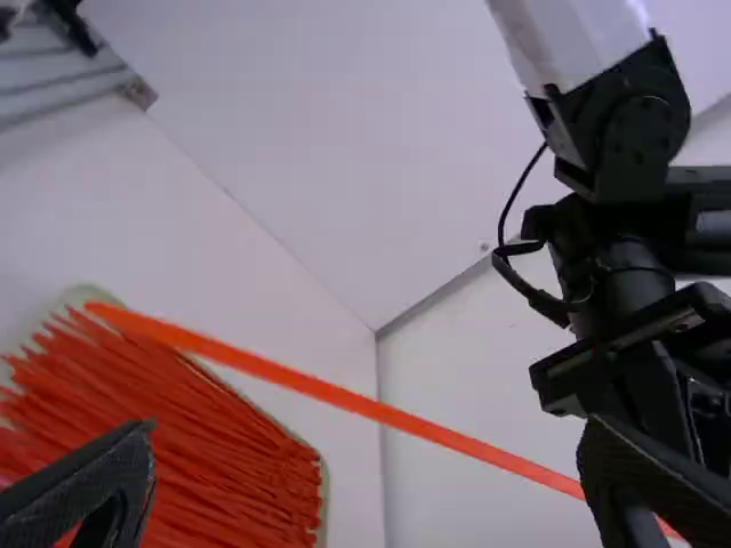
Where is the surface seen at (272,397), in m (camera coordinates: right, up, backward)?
(-0.125, -0.157, -0.591)

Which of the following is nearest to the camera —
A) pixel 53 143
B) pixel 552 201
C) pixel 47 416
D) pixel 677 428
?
pixel 677 428

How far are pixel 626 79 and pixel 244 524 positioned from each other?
45.8cm

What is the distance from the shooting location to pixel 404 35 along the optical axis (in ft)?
2.318

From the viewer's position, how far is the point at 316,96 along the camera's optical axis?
749mm

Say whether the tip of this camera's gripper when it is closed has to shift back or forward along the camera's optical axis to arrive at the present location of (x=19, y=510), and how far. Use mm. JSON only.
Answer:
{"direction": "back", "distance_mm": 34}

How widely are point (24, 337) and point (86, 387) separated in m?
0.065

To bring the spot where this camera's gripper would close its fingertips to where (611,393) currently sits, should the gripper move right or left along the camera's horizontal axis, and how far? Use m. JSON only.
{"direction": "right", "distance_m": 0.118}

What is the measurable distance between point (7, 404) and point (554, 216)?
41.6 cm

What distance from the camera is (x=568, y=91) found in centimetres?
22.9

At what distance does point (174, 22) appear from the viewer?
0.689m

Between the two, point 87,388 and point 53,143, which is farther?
point 53,143

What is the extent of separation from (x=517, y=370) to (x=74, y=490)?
707 millimetres

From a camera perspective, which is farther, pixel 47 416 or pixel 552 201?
pixel 552 201

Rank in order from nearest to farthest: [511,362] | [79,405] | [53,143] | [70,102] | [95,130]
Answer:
[79,405] < [53,143] < [70,102] < [95,130] < [511,362]

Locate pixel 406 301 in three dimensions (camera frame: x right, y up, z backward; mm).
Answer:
(84, -49, -970)

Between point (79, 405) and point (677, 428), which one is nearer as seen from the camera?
point (677, 428)

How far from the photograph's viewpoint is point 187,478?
0.406 meters

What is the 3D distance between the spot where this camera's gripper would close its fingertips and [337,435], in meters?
0.603

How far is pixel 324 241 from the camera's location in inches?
34.83

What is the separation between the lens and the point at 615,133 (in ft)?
0.756

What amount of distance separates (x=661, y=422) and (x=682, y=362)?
30 millimetres

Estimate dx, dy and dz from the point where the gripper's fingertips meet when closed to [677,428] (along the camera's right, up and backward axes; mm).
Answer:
(134, -30, -98)

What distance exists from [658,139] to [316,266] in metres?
0.728

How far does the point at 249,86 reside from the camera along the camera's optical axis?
738 millimetres

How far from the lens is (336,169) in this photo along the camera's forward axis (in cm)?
81.3

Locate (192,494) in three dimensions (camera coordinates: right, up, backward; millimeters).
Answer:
(-156, -193, -397)
